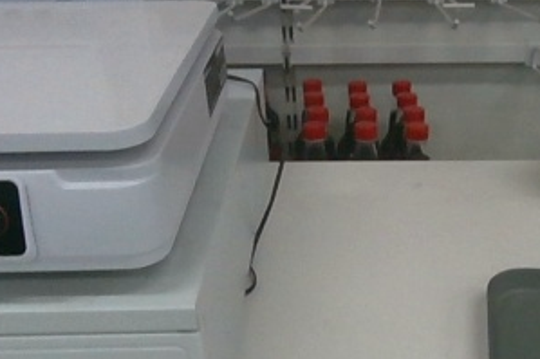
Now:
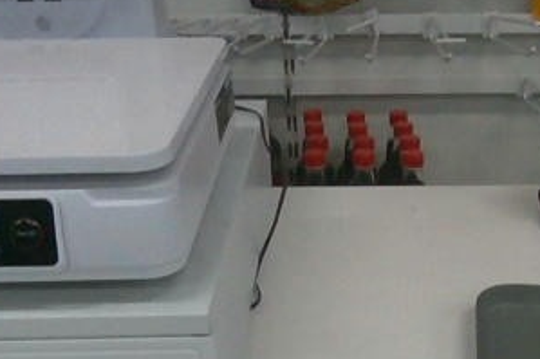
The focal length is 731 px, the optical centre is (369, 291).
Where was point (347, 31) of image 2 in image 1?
out of view
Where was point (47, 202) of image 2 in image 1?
[12, 185]
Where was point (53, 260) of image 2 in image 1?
[20, 249]
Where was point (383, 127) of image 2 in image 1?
[386, 98]
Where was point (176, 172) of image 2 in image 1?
[157, 149]
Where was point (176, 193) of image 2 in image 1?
[158, 173]
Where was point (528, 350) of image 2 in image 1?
out of view
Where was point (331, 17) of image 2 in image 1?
out of view
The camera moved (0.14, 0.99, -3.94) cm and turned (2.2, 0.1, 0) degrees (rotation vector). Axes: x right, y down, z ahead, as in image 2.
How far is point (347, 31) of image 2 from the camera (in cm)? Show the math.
Match in image 1: out of view, so can't triangulate
Estimated depth ≈ 114.5 cm
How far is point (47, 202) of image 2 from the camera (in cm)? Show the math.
Match in image 1: (12, 185)
Lens distortion: small
Corrected for the turn = (12, 185) rotated by (-2.2, -0.1, 0) degrees = (12, 213)
Shift in x = 12 − 47 = -35 px
Pixels from centre = 12 − 369 = -357 px
Depth = (focal length × move right − pixels from centre × move ahead) ÷ shift = (731 × 0.14 − (-357) × (-3.94)) ÷ (-35) = (102.34 − 1406.58) ÷ (-35) = -1304.24 ÷ (-35) = 37.3 cm
